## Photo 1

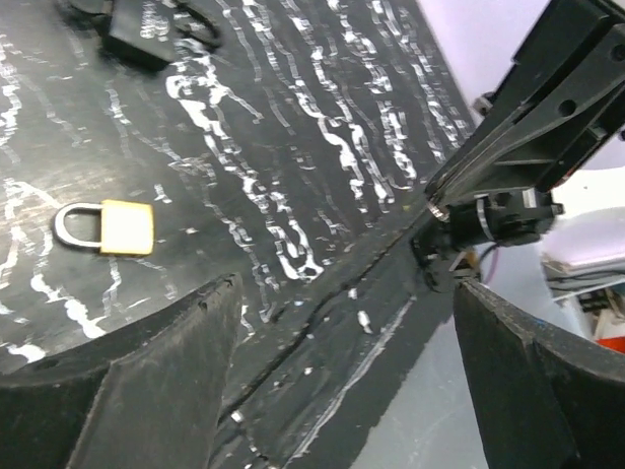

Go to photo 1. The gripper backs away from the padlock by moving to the right.
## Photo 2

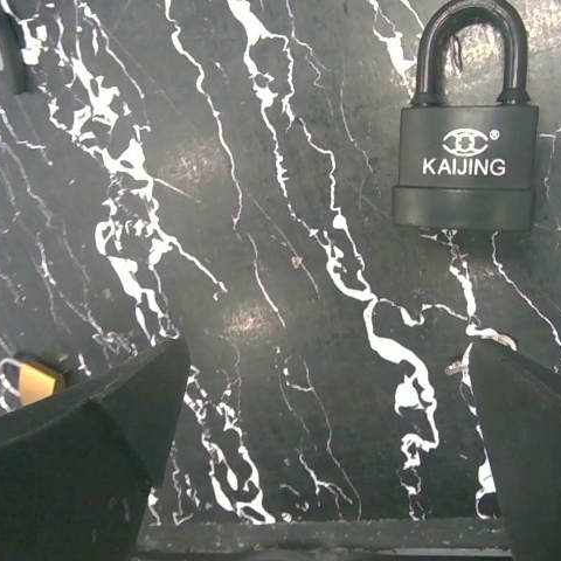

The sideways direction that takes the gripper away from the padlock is left.
